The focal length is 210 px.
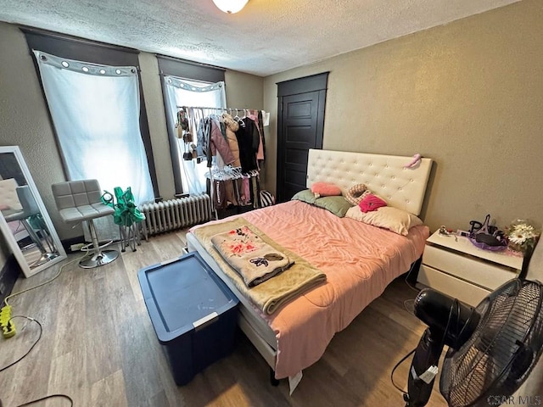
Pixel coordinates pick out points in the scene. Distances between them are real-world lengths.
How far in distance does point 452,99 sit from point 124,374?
3297mm

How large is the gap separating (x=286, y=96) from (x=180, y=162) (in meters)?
1.98

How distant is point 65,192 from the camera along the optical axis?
7.82 ft

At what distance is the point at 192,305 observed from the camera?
1.37 metres

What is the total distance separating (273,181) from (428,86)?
2646mm

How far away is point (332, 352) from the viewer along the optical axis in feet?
4.91

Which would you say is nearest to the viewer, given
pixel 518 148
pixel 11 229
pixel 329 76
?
pixel 518 148

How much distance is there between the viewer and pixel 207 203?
11.1 ft

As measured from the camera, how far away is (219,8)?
4.91 ft

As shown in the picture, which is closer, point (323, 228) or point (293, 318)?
point (293, 318)

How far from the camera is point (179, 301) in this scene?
139 centimetres

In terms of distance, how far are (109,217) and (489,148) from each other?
4.18 metres

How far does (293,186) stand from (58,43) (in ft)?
10.8

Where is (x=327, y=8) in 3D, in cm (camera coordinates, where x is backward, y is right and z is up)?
(-164, 43, 149)

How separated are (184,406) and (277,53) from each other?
3347 millimetres

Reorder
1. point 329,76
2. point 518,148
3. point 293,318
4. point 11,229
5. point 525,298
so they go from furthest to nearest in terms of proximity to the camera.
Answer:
point 329,76
point 11,229
point 518,148
point 293,318
point 525,298

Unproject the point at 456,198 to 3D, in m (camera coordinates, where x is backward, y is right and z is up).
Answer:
(-2.03, 1.76, 0.04)

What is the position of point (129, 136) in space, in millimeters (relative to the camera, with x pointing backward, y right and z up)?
(-2754, -1834, 859)

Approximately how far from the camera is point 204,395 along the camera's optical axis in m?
1.24

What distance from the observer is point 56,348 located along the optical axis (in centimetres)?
150

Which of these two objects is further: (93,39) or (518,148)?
(93,39)

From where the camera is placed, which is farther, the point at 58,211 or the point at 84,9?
the point at 58,211

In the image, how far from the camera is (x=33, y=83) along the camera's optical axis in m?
2.18
